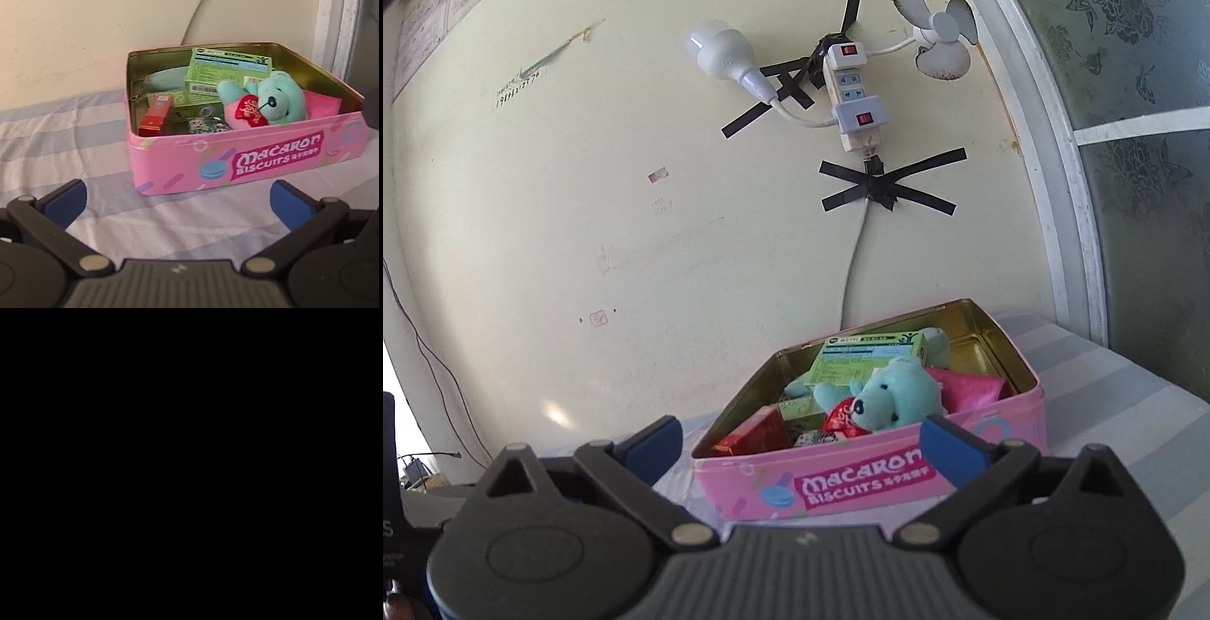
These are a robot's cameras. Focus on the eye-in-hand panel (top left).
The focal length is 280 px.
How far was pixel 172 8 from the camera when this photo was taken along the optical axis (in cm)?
43.7

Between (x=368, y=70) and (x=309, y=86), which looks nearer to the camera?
(x=309, y=86)

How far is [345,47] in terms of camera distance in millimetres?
566

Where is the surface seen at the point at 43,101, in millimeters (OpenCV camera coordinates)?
(-259, -89, 444)

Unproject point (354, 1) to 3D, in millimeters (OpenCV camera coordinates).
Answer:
(384, -331, 488)

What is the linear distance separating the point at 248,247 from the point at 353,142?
18.1cm

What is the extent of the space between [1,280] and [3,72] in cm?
46.0

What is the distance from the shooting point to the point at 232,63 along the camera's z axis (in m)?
0.375

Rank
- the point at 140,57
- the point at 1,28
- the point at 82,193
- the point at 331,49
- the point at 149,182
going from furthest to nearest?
the point at 331,49, the point at 140,57, the point at 1,28, the point at 149,182, the point at 82,193

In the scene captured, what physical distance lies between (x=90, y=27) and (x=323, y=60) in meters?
0.537

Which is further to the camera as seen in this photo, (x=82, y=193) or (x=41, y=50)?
(x=41, y=50)

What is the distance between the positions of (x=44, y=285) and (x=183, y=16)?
486 millimetres

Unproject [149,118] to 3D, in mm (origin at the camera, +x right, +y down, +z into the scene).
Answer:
(-40, -36, 280)

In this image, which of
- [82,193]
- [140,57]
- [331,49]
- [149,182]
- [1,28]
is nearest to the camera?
[82,193]

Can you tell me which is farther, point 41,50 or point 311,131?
point 41,50

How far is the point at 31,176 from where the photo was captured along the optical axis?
0.286m

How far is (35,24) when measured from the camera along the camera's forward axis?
361 mm

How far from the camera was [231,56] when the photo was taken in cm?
38.3

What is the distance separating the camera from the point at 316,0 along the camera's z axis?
0.535 metres

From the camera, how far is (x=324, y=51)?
594 millimetres

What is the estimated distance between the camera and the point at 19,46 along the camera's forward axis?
370mm

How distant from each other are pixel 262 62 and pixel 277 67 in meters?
0.147

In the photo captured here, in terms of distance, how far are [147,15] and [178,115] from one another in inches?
7.89
